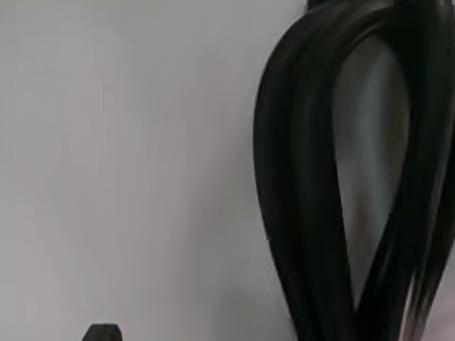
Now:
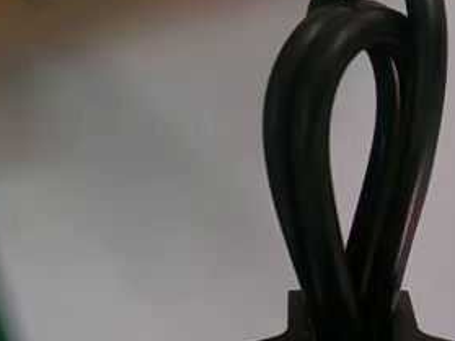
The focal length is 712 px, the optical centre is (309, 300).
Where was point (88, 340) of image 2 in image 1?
out of view
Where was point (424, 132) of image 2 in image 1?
moved
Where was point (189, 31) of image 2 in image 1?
out of view
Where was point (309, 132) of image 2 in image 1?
moved
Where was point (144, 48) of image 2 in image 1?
out of view
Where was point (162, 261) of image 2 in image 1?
out of view
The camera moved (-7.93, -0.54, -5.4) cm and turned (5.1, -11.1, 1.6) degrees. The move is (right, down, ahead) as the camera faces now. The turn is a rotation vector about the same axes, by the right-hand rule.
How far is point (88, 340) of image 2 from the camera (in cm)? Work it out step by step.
Match in image 1: out of view, so can't triangulate
Estimated depth ≈ 33.5 cm
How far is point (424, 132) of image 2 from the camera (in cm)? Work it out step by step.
Match in image 1: it moved, so can't triangulate
Estimated depth ≈ 13.9 cm
